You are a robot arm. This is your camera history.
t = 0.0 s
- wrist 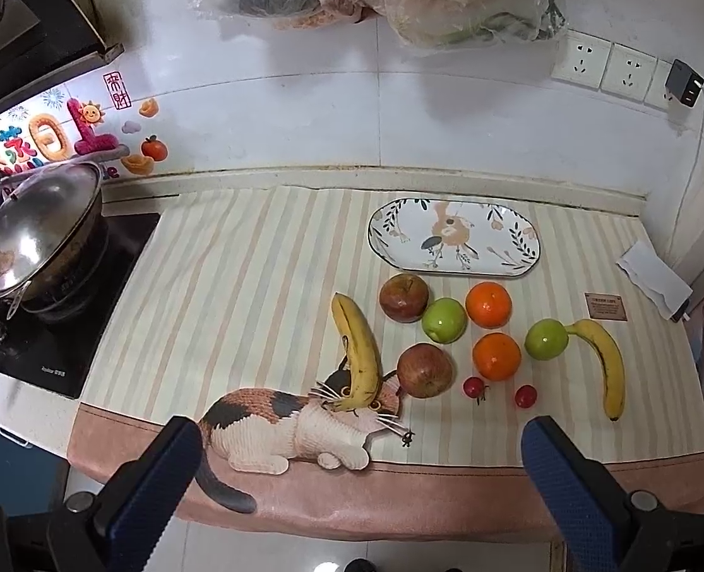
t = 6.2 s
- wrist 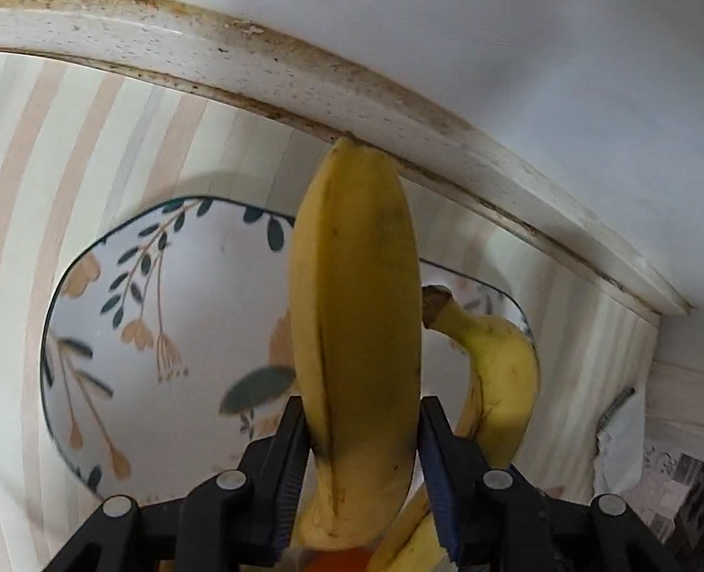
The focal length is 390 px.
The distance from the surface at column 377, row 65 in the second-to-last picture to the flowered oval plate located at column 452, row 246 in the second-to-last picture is 30.9 cm.
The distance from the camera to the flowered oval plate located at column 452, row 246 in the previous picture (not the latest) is 60.2 cm.
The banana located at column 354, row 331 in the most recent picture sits 8.5 cm from the camera.
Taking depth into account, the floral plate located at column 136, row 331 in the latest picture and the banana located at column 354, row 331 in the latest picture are 11.6 cm apart.
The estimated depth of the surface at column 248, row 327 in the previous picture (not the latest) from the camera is 54.2 cm.
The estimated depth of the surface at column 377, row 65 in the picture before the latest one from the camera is 51.5 cm.
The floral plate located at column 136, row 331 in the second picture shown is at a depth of 15.1 cm.
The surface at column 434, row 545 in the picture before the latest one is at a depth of 96.0 cm.
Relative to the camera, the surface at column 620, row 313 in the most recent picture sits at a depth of 32.2 cm.
